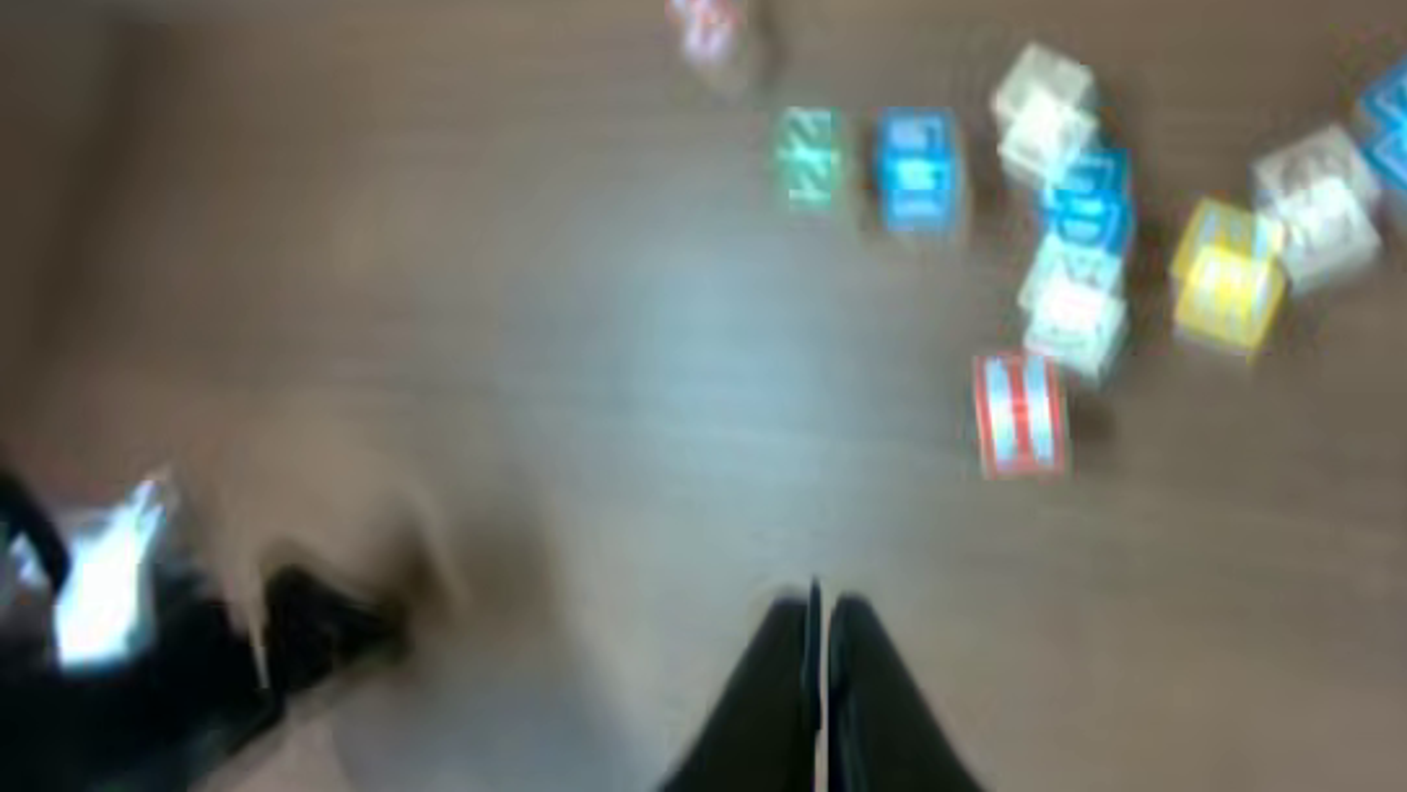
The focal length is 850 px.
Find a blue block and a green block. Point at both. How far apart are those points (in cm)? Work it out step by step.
Blue block: at (920, 172), depth ~ 34.1 cm
Green block: at (811, 138), depth ~ 36.3 cm
Gap in the image plane ~ 4.8 cm
Depth gap = 36.3 - 34.1 = 2.2 cm
Distance = sqrt(gap in the image plane**2 + depth gap**2) = sqrt(4.8**2 + 2.2**2) = 5.3 cm
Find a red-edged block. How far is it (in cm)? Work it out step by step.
Location: (1018, 380)
Edges: (1015, 353), (1026, 472)
Apparent size = sqrt((1026 - 1015)**2 + (472 - 353)**2) = 120 px
Actual size ~ 4.4 cm
Depth = focal length * actual size / apparent size = 850 * 4.4 / 120 = 31.2 cm
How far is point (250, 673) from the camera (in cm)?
33.7
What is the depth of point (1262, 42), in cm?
32.8
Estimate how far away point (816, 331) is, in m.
0.381
